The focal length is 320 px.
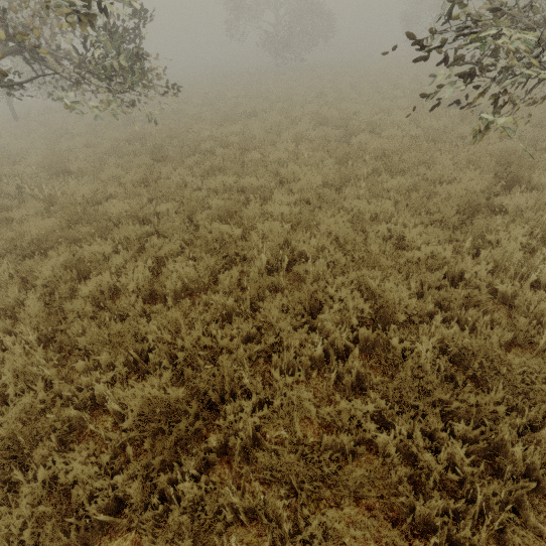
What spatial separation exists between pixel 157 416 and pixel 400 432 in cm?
223

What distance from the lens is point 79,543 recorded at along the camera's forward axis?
253cm

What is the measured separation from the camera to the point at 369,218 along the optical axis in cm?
594

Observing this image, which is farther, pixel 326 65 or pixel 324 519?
pixel 326 65

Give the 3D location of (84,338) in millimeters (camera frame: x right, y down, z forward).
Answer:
(-2468, 857, 4141)

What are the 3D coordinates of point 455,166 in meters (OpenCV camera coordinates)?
(4.21, -2.46, 7.54)

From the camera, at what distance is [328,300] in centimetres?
409

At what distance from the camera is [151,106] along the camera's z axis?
18.7m

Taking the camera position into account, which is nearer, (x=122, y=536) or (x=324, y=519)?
(x=324, y=519)

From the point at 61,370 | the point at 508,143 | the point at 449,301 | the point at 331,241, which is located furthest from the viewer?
the point at 508,143

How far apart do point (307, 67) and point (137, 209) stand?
30239 millimetres

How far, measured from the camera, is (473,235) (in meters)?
5.19

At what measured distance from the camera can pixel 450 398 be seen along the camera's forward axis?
9.72ft

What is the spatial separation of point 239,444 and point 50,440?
1.85 meters

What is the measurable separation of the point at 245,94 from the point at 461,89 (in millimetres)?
16512

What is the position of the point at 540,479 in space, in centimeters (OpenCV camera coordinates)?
(208, 160, 263)

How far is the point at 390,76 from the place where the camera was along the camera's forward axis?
19197 millimetres

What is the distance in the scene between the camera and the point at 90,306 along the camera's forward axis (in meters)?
4.35

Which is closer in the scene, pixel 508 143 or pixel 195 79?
pixel 508 143

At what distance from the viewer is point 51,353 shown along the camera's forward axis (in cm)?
396

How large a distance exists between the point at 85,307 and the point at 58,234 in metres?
2.70

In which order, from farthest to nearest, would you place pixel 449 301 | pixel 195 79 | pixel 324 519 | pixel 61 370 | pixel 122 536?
pixel 195 79 → pixel 449 301 → pixel 61 370 → pixel 122 536 → pixel 324 519
